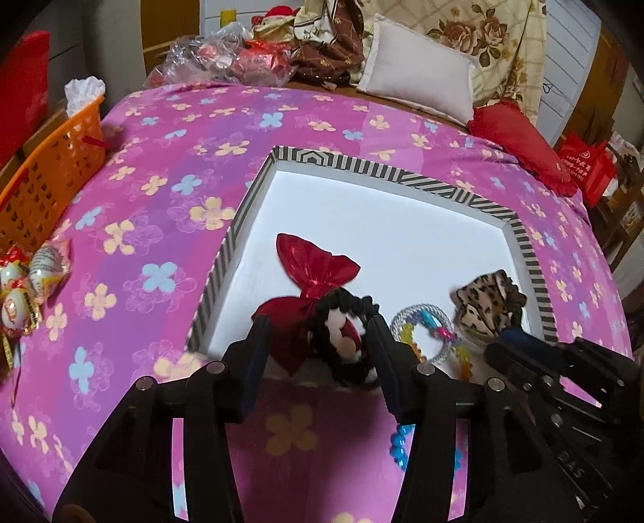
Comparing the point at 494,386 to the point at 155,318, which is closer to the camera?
the point at 494,386

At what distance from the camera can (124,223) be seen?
202mm

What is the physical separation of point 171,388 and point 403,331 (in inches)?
6.51

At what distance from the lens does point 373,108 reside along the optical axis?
45.3cm

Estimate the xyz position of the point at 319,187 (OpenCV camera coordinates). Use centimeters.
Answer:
(0.1, -8.5, 26.9)

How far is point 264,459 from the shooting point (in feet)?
0.41

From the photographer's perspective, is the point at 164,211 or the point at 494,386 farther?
the point at 164,211

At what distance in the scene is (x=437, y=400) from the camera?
0.202 feet

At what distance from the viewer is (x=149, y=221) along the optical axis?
208 mm

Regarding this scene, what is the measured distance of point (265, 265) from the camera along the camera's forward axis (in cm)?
20.8

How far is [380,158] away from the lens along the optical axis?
31.1 cm

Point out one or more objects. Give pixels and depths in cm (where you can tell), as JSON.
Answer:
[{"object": "red bow", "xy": [314, 266], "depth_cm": 19.3}, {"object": "orange basket", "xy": [52, 173]}, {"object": "leopard-print hair tie", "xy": [483, 306]}, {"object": "blue bead string", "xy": [399, 443]}]

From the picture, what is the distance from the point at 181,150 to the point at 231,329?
0.941 feet

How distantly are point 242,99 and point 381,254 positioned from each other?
0.45 meters

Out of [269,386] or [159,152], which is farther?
[159,152]

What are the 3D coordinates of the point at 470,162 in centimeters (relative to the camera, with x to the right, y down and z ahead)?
(28.7, -19.0, 37.7)

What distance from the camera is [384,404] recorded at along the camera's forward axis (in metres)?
0.16

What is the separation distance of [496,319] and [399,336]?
9.7 cm
